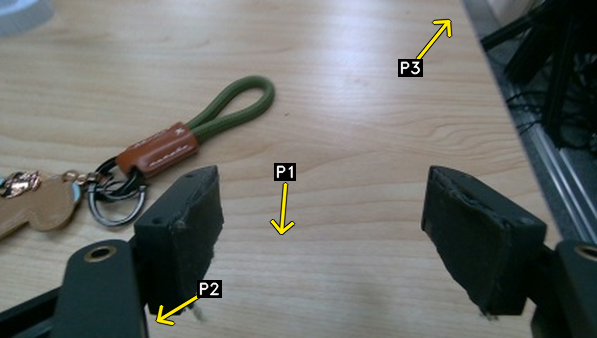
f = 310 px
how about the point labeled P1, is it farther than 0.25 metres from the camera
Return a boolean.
False
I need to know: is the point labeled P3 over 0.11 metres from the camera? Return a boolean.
True
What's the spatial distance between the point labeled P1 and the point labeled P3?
0.241 metres
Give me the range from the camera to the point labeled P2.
0.120 metres
